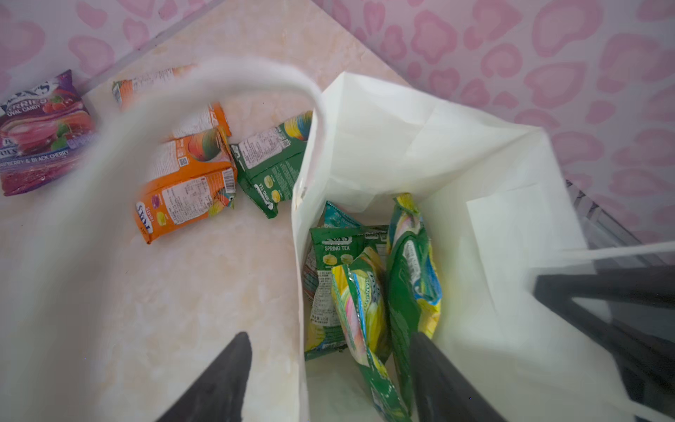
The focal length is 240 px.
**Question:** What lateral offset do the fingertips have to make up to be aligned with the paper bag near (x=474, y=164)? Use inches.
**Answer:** For the paper bag: 4.0 inches to the right.

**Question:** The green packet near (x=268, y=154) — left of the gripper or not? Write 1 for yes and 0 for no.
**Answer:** 1

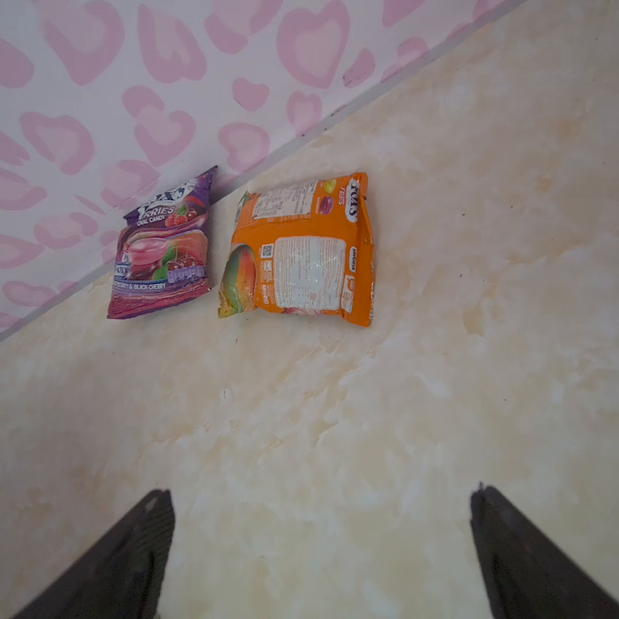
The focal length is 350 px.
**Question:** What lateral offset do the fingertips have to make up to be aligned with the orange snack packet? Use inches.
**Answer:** For the orange snack packet: 0.7 inches to the left.

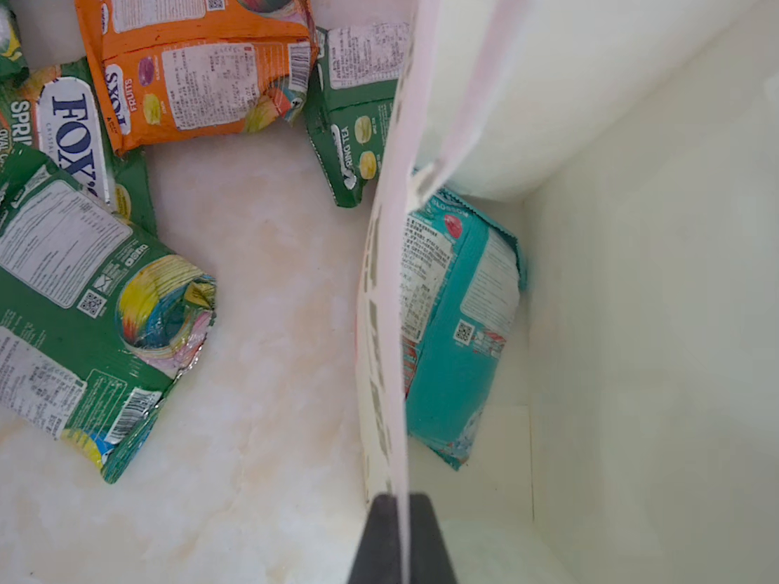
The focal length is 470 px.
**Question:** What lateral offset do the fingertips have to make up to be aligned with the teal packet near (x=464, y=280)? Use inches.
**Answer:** For the teal packet near (x=464, y=280): 1.4 inches to the right.

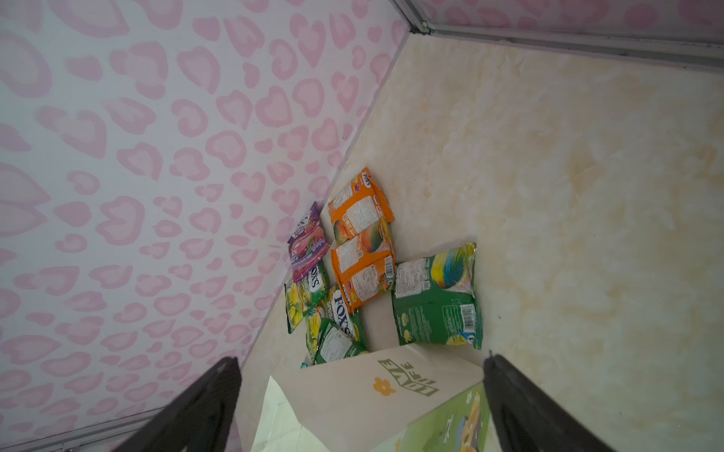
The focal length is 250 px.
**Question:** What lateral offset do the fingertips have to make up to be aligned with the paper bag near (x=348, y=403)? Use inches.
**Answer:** For the paper bag: 0.4 inches to the left.

